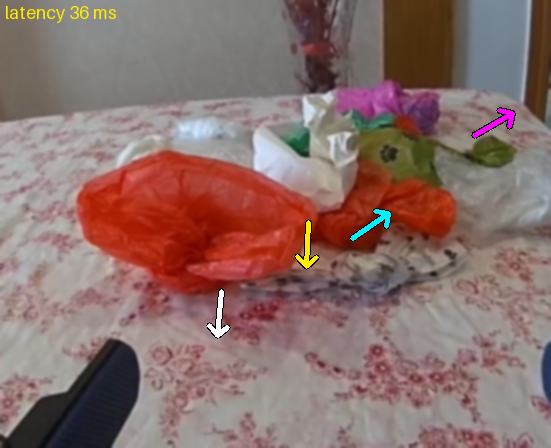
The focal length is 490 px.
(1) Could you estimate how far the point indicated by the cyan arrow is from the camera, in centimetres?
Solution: It's about 34.2 cm away.
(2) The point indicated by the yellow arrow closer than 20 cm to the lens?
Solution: no
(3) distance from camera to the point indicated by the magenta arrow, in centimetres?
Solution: The depth is 58.5 cm.
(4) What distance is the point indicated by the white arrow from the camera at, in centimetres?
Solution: The point indicated by the white arrow sits about 29.1 cm away.
